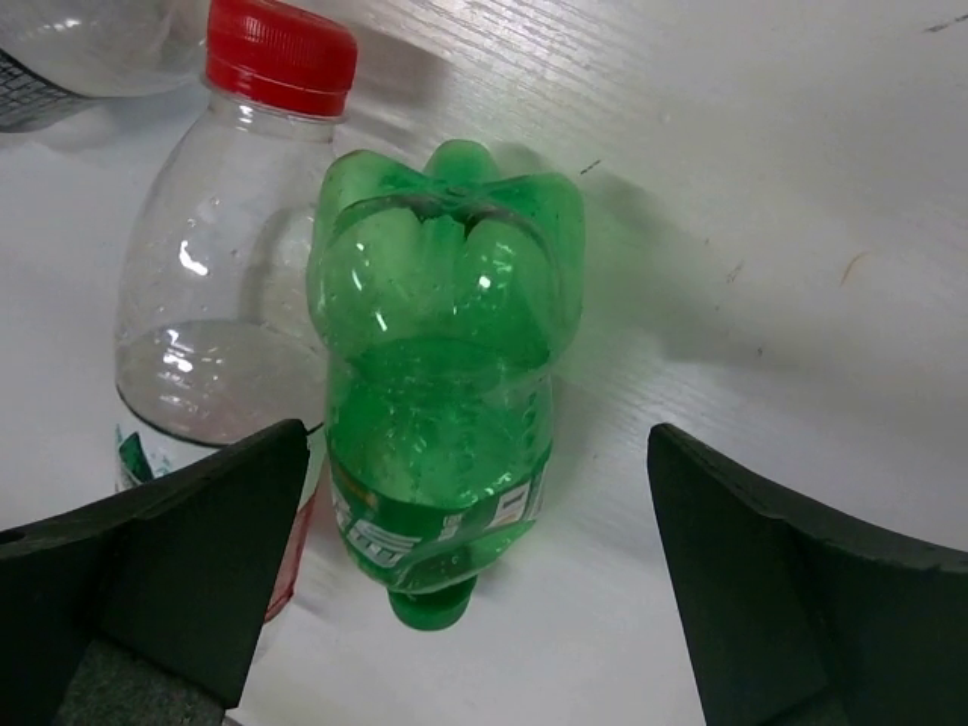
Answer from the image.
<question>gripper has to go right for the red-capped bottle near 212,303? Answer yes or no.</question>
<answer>no</answer>
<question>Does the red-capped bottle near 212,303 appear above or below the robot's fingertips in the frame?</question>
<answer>In the frame, the red-capped bottle near 212,303 is above the robot's fingertips.</answer>
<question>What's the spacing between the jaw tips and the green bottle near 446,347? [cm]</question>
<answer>Estimated at 3.7 cm.</answer>
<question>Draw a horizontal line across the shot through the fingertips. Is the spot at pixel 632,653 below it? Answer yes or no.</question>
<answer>Yes.</answer>
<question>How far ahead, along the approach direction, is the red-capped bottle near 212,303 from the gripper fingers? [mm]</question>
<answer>Still 30 mm.</answer>
